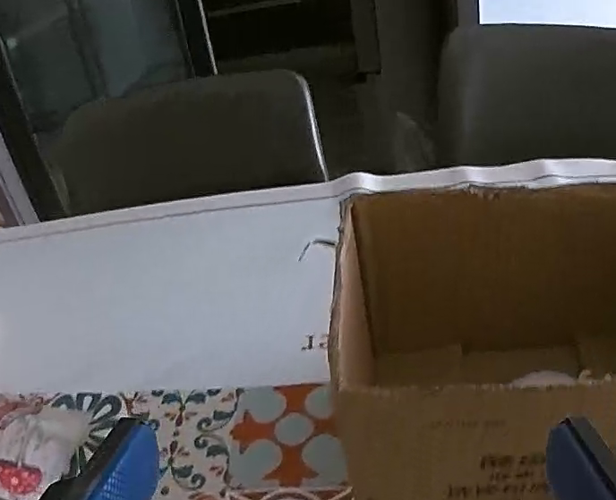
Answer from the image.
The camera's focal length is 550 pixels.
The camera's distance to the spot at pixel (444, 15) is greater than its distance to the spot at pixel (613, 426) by 1148 mm.
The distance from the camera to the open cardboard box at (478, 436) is 226 mm.
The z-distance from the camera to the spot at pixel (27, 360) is 483 mm.
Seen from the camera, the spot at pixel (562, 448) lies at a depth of 97 mm.
